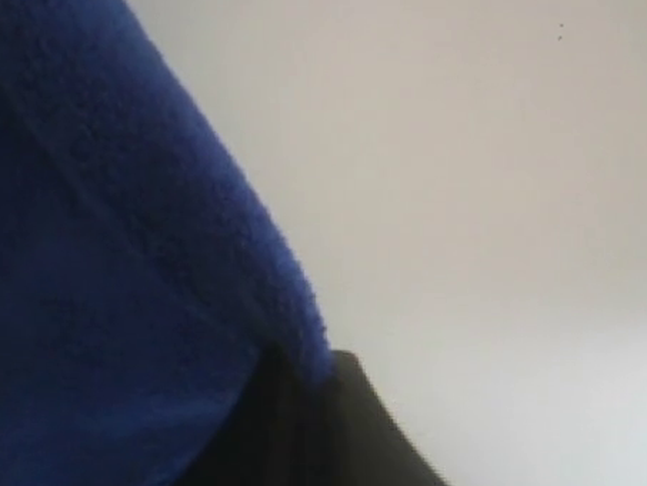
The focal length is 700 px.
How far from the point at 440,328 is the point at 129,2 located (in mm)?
150

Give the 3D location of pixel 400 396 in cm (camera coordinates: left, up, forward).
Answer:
(-2.6, -5.2, 24.0)

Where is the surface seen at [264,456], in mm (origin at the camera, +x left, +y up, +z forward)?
(7, -25, 83)

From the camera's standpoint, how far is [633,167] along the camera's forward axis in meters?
0.313

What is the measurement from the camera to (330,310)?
0.231 meters

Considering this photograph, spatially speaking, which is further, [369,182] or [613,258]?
[613,258]

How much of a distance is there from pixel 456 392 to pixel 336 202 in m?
0.080

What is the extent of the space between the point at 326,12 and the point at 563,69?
11.4 centimetres

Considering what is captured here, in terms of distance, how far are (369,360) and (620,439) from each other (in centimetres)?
12.1

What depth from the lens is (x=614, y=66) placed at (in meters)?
0.315

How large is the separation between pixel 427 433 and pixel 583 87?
0.163m

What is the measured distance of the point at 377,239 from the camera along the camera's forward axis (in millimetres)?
244

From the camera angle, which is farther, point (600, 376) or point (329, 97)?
point (600, 376)

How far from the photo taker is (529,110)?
0.940 ft

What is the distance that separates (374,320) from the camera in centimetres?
24.0

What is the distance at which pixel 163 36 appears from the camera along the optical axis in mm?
214

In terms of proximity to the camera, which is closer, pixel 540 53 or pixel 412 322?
pixel 412 322

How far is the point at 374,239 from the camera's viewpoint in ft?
0.799

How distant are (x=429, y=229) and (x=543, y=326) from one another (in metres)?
0.063

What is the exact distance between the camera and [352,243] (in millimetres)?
239

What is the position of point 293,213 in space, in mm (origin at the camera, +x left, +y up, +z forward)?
(10, 10, 229)
